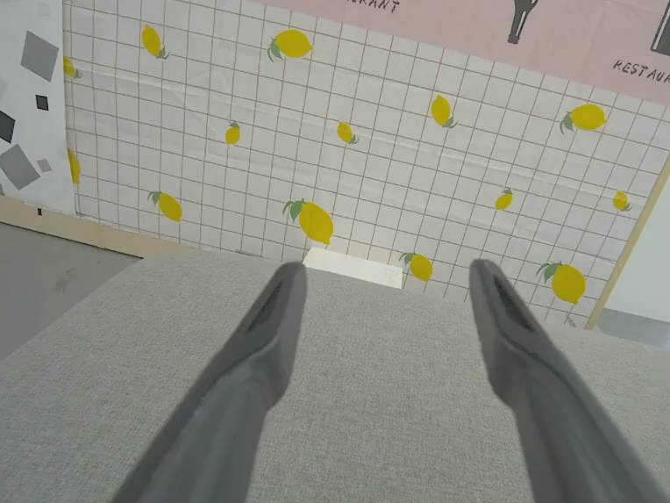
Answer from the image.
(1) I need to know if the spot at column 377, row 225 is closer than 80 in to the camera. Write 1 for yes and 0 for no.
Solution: 1
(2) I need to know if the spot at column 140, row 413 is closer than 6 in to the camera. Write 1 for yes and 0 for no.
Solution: 0
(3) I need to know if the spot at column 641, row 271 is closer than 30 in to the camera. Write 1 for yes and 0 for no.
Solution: 0
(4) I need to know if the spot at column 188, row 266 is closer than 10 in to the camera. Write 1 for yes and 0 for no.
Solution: 0
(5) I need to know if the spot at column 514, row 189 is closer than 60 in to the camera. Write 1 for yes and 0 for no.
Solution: 1
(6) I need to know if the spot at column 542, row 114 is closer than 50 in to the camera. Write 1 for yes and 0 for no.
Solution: 1
